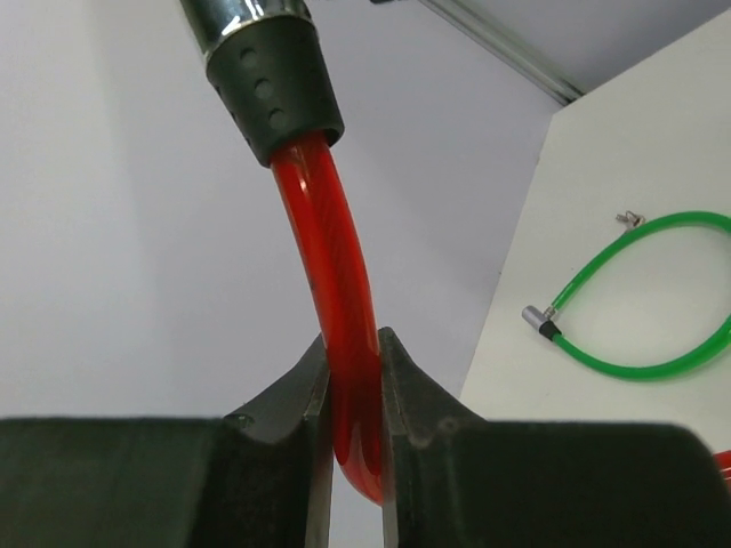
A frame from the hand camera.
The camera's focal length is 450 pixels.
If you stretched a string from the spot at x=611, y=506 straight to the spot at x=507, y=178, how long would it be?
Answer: 782 millimeters
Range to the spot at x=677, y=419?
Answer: 378 millimeters
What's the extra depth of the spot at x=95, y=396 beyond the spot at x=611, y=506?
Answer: 475 millimeters
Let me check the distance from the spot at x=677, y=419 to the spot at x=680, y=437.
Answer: 434 millimeters
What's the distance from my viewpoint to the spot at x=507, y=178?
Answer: 757 millimeters
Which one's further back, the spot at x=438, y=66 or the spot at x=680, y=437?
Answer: the spot at x=438, y=66
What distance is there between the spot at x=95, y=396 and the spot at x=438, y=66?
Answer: 686 millimeters
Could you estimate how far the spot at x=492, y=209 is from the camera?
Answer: 738 millimeters
